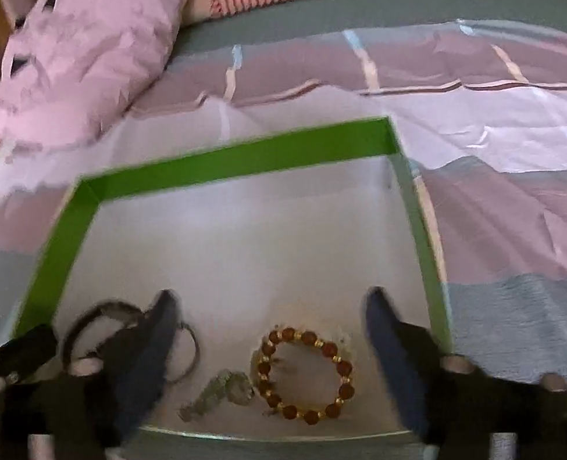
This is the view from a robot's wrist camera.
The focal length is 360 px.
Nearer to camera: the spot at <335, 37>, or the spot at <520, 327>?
the spot at <520, 327>
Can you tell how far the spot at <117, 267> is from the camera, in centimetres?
31.2 centimetres
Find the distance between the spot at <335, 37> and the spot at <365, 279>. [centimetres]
44.8 centimetres
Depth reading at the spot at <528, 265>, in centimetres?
21.3 centimetres
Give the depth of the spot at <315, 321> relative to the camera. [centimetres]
23.9 centimetres
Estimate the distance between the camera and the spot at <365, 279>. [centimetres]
24.9 centimetres
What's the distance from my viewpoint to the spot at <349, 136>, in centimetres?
25.7 centimetres
